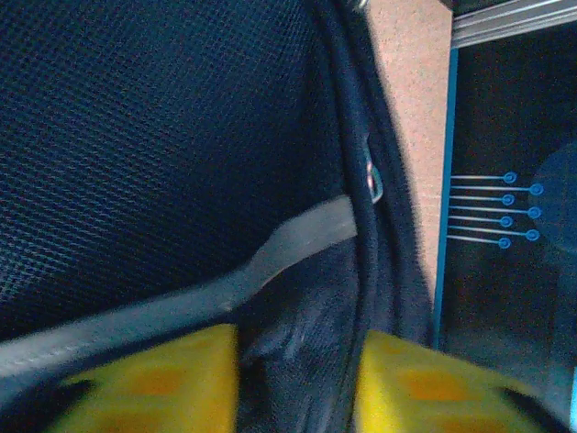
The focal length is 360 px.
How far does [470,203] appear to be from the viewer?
63.7 centimetres

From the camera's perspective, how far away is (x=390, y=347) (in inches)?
3.10

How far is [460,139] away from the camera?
64.6 centimetres

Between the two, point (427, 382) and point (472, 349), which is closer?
point (427, 382)

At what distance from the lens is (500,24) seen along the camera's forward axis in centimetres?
56.9

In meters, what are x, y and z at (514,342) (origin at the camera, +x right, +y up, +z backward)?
(0.381, -0.213, -0.595)

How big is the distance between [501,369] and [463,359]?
0.204ft

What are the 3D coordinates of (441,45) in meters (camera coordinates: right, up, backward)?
(0.246, 0.275, -0.568)

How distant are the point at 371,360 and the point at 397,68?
1.583 ft

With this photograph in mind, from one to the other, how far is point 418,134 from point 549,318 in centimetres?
36.0

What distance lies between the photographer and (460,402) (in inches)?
2.47

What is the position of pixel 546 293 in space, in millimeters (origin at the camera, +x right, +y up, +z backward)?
(411, -122, -561)

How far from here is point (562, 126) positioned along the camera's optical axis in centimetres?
53.8

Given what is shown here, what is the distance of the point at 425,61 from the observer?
0.533 m

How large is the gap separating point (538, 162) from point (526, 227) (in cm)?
10.6

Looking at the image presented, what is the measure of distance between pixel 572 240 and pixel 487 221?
122mm

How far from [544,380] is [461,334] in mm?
134

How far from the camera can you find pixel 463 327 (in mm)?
652

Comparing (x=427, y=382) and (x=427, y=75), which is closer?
(x=427, y=382)

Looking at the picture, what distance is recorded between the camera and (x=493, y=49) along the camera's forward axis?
59.9cm
